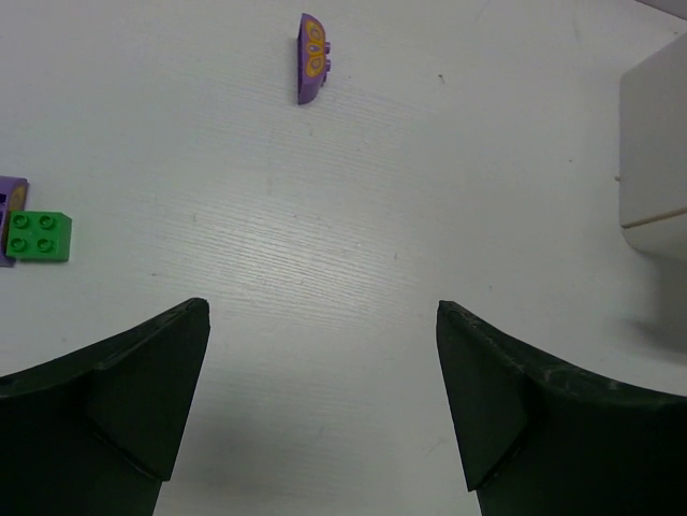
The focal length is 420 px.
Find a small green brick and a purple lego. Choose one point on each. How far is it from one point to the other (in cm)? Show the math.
Small green brick: pixel (39, 237), depth ≈ 28.5 cm
Purple lego: pixel (313, 45), depth ≈ 33.5 cm
Gap across the image ≈ 24.2 cm
Depth gap = 33.5 − 28.5 = 5.0 cm
Straight-line distance = √(gap across the image² + depth gap²) = √(24.2² + 5.0²) = 24.7 cm
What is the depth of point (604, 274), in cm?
39.9
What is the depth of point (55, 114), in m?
0.317
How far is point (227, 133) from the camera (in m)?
0.343
